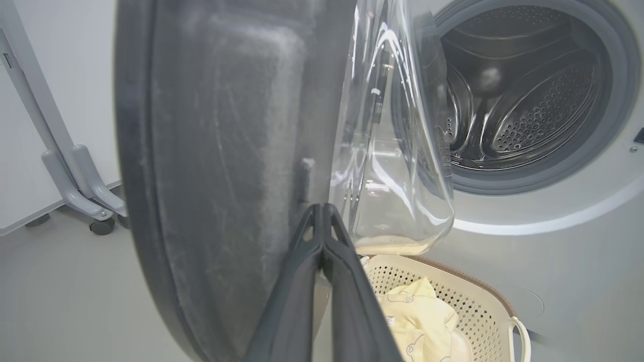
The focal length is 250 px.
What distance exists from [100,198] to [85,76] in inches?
10.30

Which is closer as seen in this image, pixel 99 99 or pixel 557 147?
pixel 557 147

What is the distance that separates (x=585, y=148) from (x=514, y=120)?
35.0cm

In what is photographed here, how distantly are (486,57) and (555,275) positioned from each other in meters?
0.52

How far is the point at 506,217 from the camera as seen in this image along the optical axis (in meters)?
0.45

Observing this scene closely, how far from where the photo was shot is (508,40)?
57.6 centimetres

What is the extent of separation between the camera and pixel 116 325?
49.3 centimetres

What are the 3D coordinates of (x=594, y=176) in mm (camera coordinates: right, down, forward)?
(419, 2, 356)

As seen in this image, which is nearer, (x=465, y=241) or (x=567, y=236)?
(x=567, y=236)

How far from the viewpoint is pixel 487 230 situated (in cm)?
46.8

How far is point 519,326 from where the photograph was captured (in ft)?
1.29

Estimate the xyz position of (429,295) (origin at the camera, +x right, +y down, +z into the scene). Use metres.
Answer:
(0.227, 0.249, 0.506)

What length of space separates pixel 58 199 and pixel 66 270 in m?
0.17

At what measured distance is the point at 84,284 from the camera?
1.740 ft

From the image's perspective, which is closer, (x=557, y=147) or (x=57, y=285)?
(x=557, y=147)

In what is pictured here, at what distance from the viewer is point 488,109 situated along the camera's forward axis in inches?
26.50

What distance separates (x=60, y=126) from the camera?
44.8cm

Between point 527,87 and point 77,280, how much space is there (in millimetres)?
1163

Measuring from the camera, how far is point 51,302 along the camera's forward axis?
0.49m

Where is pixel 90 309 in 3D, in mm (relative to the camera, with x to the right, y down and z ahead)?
(-486, 286, 501)

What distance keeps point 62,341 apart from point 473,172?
0.86m
